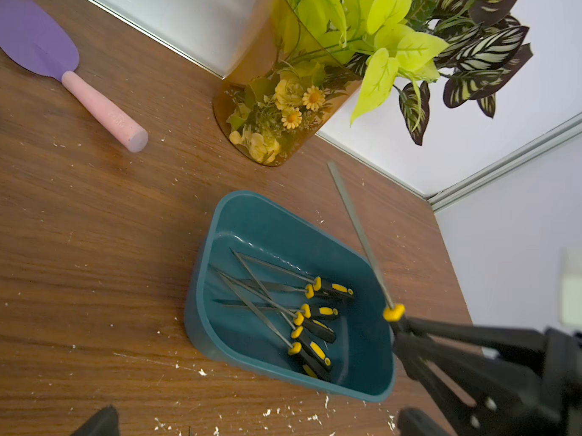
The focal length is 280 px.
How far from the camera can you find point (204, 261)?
0.746 feet

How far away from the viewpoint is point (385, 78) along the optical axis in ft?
0.969

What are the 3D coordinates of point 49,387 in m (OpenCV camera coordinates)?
(-0.172, 0.113, 0.172)

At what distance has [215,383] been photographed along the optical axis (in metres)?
0.248

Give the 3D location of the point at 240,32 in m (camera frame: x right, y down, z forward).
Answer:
(-0.081, -0.264, 0.466)

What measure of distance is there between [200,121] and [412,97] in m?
0.262

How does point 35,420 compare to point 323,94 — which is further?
point 323,94

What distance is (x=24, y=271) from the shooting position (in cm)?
19.4

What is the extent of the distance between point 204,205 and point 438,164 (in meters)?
0.623

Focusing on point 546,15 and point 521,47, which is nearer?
point 521,47

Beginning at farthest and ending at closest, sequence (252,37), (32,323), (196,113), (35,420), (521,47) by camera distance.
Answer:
(196,113), (252,37), (521,47), (32,323), (35,420)

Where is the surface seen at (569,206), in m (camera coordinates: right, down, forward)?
(0.548, -0.016, 0.654)

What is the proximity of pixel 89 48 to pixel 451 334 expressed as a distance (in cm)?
45.8

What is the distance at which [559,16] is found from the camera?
0.526 meters

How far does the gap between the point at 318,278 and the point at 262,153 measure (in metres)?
0.185

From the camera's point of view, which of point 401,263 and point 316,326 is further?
point 401,263

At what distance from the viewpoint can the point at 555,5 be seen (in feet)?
1.681

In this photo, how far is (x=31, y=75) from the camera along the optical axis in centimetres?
27.2

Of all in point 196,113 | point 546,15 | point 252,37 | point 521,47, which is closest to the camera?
point 521,47

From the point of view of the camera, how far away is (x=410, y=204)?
2.447 ft

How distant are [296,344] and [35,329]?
9.44 inches

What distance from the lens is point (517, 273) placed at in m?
0.671

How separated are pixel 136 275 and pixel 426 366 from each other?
249mm
